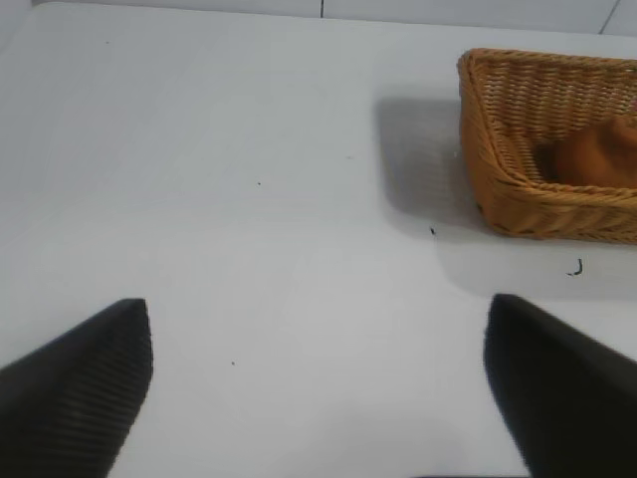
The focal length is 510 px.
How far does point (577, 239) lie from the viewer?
460 mm

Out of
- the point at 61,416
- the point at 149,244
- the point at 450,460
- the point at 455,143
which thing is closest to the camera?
the point at 61,416

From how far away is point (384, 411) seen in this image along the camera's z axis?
367mm

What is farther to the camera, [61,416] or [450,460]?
[450,460]

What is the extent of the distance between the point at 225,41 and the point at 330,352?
42.0 cm

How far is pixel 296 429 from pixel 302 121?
1.049 ft

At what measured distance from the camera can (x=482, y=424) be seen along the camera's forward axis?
0.37 m

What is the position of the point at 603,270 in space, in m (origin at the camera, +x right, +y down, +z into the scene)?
(0.247, 0.040, 0.459)

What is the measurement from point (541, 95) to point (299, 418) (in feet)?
1.28

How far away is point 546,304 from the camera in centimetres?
43.3

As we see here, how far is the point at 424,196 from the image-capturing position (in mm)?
499

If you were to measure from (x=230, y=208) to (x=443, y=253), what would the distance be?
197 mm

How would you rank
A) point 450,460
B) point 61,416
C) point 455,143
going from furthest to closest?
point 455,143 > point 450,460 > point 61,416

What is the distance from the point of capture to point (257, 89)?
0.58m

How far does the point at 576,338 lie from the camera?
0.10 metres

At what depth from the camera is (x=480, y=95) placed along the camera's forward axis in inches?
18.21

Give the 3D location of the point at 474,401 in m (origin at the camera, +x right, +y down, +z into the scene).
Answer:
(0.109, 0.129, 0.377)

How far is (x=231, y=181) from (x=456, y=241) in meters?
0.22

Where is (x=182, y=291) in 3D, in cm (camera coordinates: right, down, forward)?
(-11.4, 5.3, 41.5)

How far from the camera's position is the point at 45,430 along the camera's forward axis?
0.08 metres

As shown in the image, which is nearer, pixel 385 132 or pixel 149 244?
pixel 149 244

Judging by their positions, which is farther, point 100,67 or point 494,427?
point 100,67

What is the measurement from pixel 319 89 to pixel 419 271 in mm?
258
